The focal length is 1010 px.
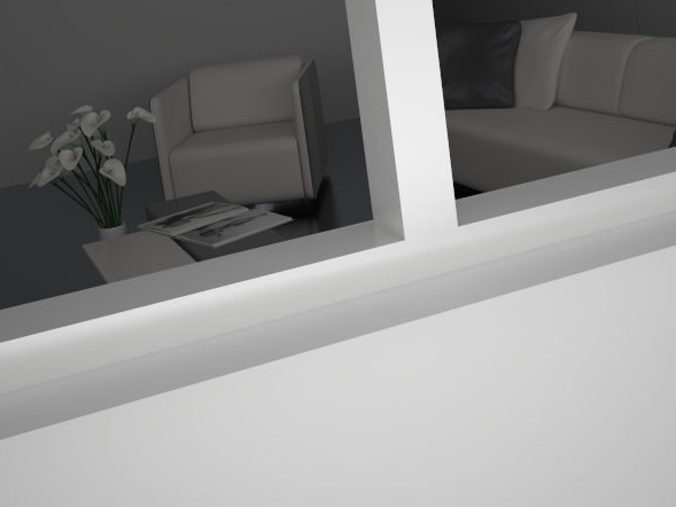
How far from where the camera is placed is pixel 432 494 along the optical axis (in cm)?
186

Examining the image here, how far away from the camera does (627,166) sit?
156 cm

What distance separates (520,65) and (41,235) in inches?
103

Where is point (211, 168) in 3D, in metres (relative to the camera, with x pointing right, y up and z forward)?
(-0.63, 0.43, 5.07)

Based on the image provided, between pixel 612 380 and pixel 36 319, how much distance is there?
44.3 inches

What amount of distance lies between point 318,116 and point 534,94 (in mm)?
1248

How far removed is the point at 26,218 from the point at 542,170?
3.03 metres

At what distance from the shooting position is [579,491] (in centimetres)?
198

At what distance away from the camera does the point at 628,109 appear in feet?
14.6

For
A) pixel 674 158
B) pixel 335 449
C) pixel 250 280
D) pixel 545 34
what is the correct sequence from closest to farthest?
pixel 250 280
pixel 674 158
pixel 335 449
pixel 545 34

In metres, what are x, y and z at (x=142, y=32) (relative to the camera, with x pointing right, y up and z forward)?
(-1.31, 1.47, 6.71)

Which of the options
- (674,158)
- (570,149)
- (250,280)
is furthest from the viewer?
(570,149)

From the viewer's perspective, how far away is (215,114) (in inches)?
219

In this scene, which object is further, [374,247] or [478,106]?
[478,106]

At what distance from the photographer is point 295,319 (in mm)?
1314

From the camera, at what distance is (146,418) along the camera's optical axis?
1.64 meters

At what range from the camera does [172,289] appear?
4.28ft

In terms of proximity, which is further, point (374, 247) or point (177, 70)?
point (177, 70)

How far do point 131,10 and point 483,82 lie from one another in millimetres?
2761

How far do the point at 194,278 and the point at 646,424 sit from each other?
3.52ft

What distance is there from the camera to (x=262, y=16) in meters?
6.96

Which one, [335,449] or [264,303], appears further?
[335,449]

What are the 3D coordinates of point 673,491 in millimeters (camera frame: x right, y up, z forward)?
(666, -468, 2066)
